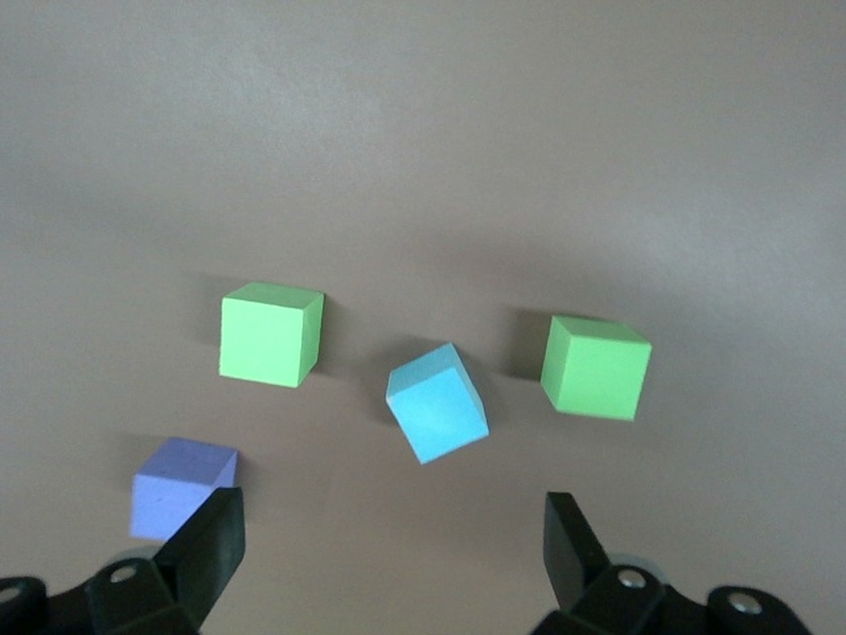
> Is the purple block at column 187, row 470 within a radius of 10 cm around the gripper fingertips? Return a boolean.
False
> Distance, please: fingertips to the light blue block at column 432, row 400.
0.222 m.
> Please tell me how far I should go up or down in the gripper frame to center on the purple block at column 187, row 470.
Down 0.082 m.
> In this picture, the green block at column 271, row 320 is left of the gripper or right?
Left.
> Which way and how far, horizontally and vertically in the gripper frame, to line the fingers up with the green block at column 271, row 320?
Left 0.102 m and up 0.046 m.
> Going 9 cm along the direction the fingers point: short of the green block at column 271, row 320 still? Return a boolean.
True
